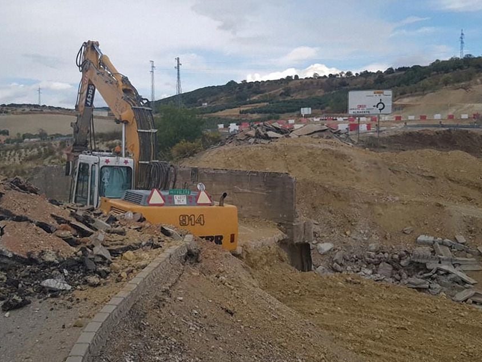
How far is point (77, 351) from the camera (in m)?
3.71
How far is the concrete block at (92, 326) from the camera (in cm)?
405.5
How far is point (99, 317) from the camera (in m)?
4.23
